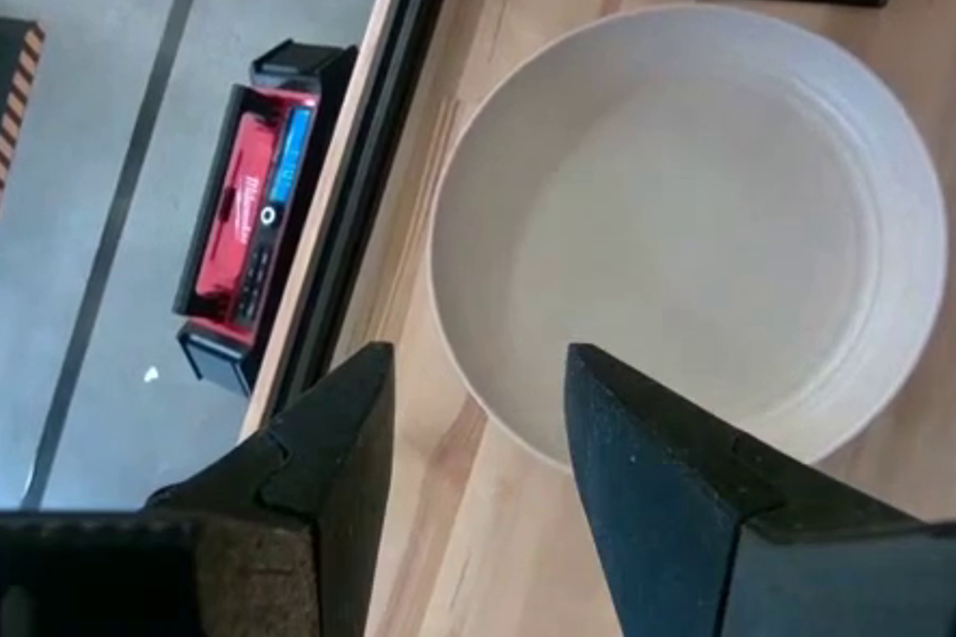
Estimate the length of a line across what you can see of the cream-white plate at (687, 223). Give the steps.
True span ≈ 19.7 cm
Edge pixels: (429, 239), (943, 230)
Apparent span = √((943 - 429)² + (239 - 230)²) = 514 px
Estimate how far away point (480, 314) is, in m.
0.330
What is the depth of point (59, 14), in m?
2.051
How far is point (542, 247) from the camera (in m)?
0.334
